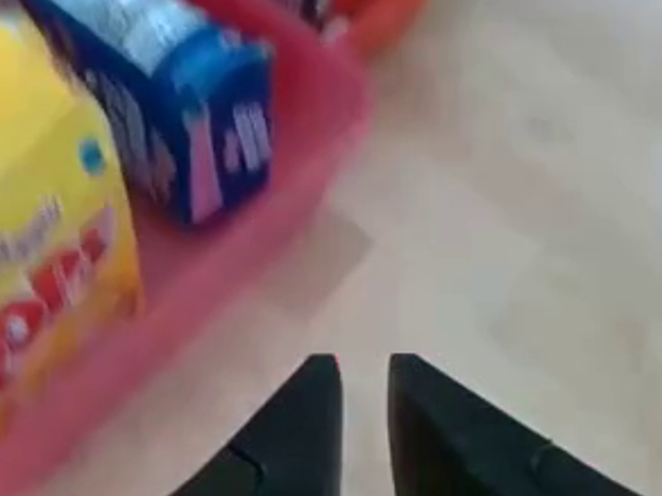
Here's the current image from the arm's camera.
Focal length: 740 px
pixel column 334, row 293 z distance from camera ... 28.0 cm
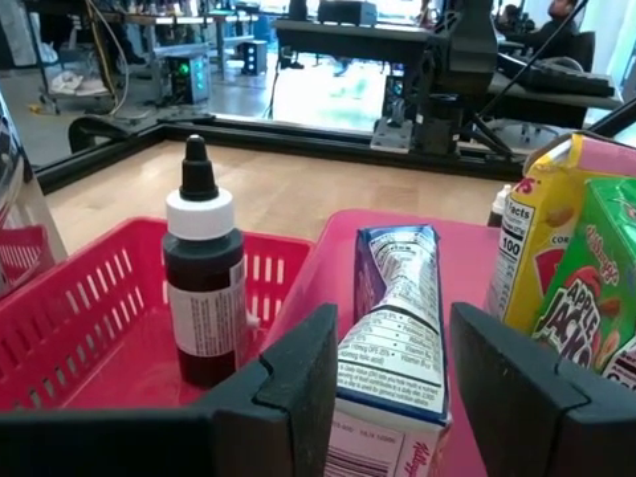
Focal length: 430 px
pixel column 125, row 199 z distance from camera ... 42.2 cm
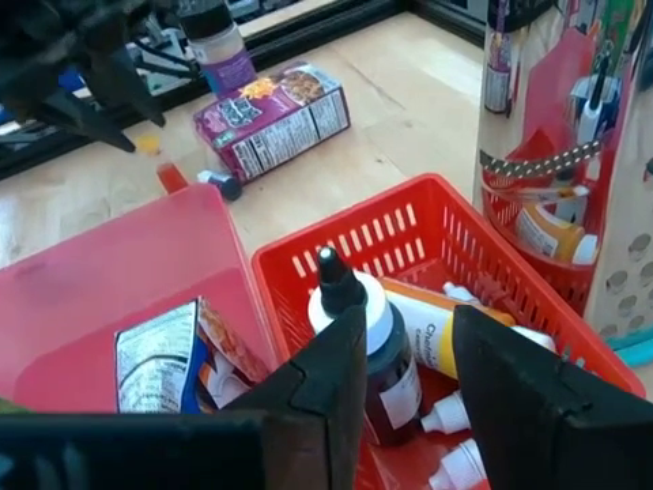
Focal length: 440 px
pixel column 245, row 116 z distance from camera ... 36.6 cm
